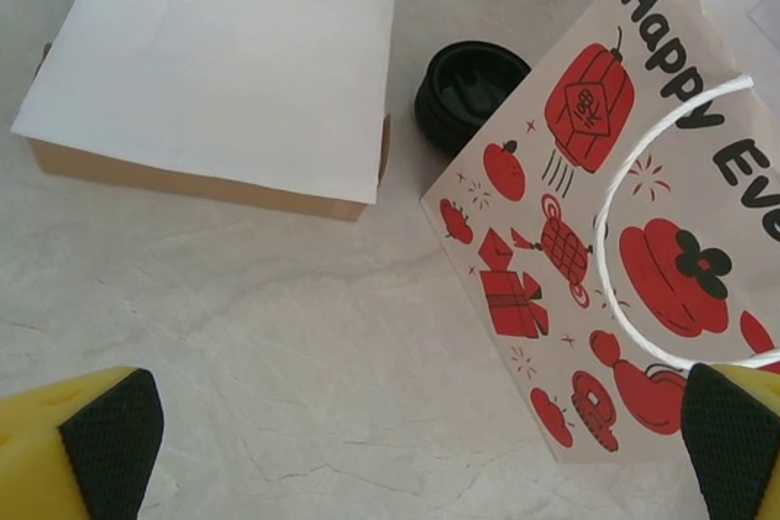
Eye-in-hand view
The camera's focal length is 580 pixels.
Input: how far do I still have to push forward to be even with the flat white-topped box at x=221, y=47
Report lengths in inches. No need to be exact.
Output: 12 inches
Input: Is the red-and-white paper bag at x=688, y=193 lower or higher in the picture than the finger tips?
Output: higher
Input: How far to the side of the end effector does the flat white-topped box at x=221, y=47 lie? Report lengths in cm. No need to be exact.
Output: left by 13 centimeters
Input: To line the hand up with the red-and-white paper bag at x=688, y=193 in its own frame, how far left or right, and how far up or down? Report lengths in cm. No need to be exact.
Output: right by 11 centimeters, down by 3 centimeters
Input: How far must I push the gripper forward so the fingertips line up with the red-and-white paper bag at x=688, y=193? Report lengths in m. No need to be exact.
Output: 0.13 meters
